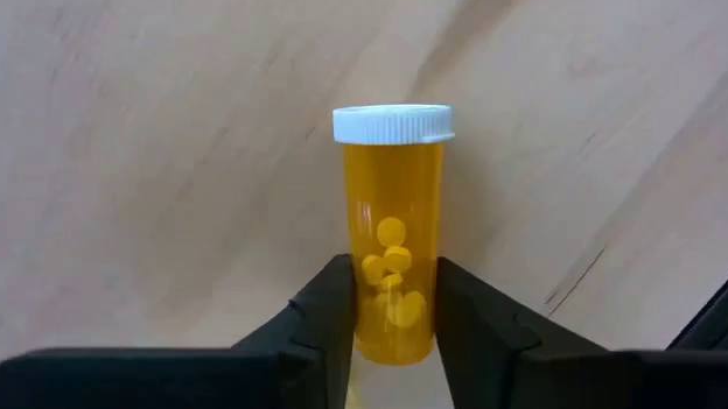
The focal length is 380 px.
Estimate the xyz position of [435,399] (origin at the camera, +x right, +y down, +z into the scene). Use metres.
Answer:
(0.024, 0.065, 0.124)

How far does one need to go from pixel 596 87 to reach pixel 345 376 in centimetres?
10.0

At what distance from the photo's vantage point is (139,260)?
102mm

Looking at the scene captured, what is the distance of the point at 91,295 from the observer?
0.337 feet

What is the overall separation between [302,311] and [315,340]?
0.036ft

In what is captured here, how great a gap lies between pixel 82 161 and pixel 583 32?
0.440 ft

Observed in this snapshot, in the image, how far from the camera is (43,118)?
0.298 feet

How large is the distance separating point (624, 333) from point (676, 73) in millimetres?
83

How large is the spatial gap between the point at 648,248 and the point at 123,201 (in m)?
0.155

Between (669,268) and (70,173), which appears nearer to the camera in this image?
(70,173)

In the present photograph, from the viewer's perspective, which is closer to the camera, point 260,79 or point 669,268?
point 260,79

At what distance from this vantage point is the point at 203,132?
96 mm

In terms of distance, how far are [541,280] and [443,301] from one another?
0.151 feet

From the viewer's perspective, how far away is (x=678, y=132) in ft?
0.361

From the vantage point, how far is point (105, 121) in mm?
93

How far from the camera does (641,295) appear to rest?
0.123m

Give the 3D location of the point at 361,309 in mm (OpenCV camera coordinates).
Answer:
(-1, 26, 92)

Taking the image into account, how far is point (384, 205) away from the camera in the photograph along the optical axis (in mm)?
81

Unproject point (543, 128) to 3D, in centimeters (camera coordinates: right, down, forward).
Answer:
(5.0, -2.1, 10.5)

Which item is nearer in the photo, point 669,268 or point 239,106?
point 239,106

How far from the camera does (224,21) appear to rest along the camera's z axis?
0.090 metres
